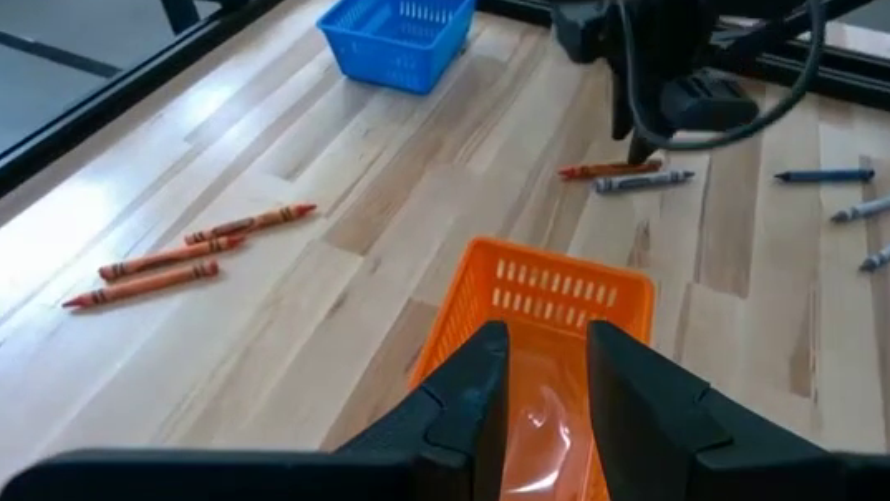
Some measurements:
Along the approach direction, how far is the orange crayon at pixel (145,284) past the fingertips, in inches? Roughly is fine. About 9in.
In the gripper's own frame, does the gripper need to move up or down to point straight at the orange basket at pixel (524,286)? Down.
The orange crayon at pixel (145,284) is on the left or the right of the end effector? Left.
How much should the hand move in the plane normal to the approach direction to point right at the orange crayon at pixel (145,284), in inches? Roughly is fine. 10in left and 3in down.
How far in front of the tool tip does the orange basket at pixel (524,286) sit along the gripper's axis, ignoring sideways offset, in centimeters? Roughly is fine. About 22cm.
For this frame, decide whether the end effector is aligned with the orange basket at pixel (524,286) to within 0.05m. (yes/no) No.
